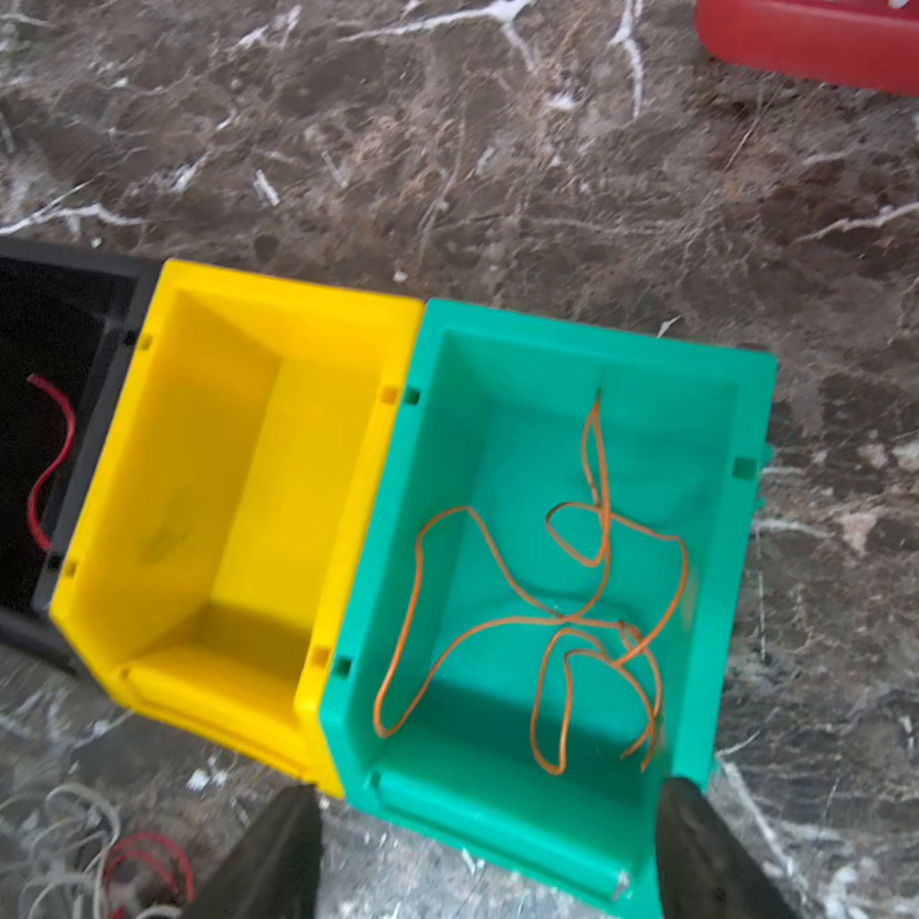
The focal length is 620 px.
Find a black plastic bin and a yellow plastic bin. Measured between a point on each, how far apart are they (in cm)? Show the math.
Black plastic bin: at (43, 309), depth ≈ 32.8 cm
Yellow plastic bin: at (208, 569), depth ≈ 30.6 cm
Difference in the image plane ≈ 15.9 cm
Depth difference = 32.8 - 30.6 = 2.2 cm
Distance = √(difference in the image plane² + depth difference²) = √(15.9² + 2.2²) = 16.1 cm
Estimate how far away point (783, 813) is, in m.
0.23
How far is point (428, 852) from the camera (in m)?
0.26
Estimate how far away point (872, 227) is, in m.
0.27
